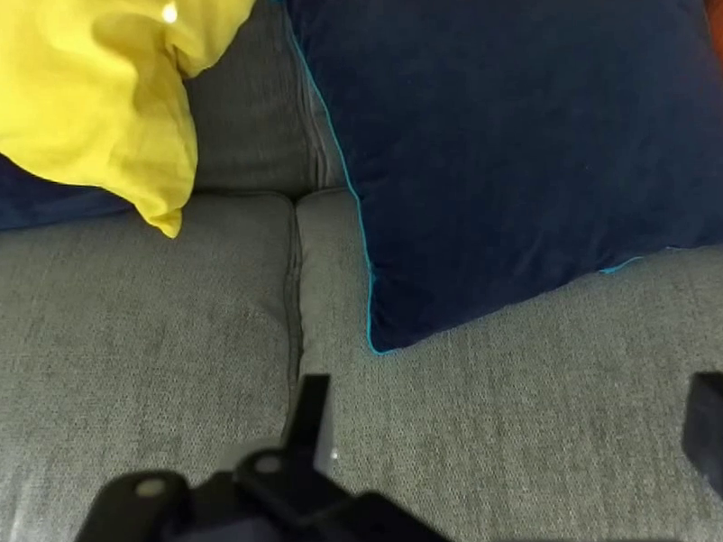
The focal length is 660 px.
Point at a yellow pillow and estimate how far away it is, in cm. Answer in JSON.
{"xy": [41, 63], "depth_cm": 53.9}
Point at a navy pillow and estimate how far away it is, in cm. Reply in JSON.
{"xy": [546, 144], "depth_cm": 58.4}
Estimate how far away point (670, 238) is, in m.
0.611
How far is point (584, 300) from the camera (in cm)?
66.4
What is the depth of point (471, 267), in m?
0.607
